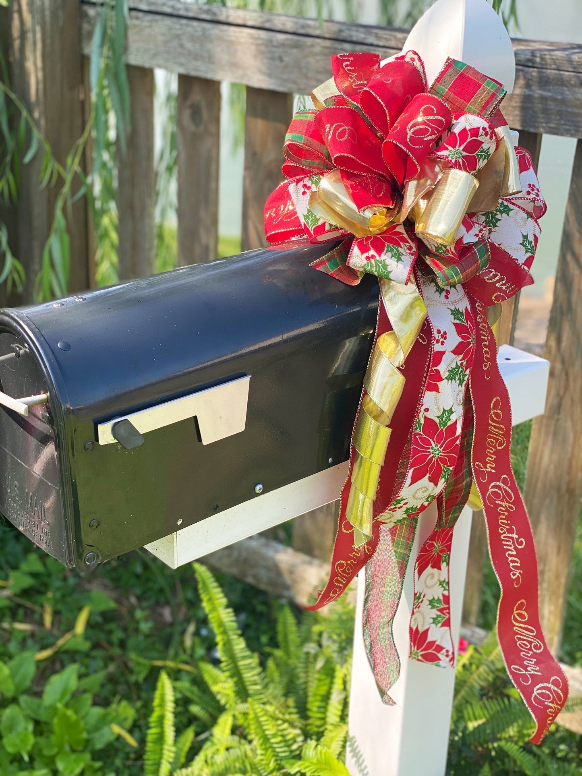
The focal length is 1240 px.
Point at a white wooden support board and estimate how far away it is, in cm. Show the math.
Position in the image: (329, 479)
Opposite edges: (161, 559), (546, 370)
Size in pixels = √((546 - 161)² + (559 - 370)²) = 429 px
Physical size ≈ 42.7 cm
Distance = focal length × physical size / size in pixels = 1240 × 42.7 / 429 = 123.4 cm
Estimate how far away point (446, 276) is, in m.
1.156
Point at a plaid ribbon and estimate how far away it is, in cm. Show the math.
Position in the image: (468, 89)
Opposite edges: (437, 76), (500, 103)
Size in pixels = √((500 - 437)² + (103 - 76)²) = 69 px
Physical size ≈ 6.3 cm
Distance = focal length × physical size / size in pixels = 1240 × 6.3 / 69 = 113.2 cm
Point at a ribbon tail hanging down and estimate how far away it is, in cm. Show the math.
Position in the image: (510, 541)
Opposite edges: (473, 302), (539, 743)
Size in pixels = √((539 - 473)² + (743 - 302)²) = 446 px
Physical size ≈ 46.2 cm
Distance = focal length × physical size / size in pixels = 1240 × 46.2 / 446 = 128.4 cm
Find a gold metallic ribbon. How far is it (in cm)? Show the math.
Position in the image: (381, 399)
Opposite edges: (355, 545), (411, 278)
Size in pixels = √((411 - 355)² + (545 - 278)²) = 273 px
Physical size ≈ 25.6 cm
Distance = focal length × physical size / size in pixels = 1240 × 25.6 / 273 = 116.3 cm
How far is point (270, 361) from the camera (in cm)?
112.9
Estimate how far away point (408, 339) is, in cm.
115.6
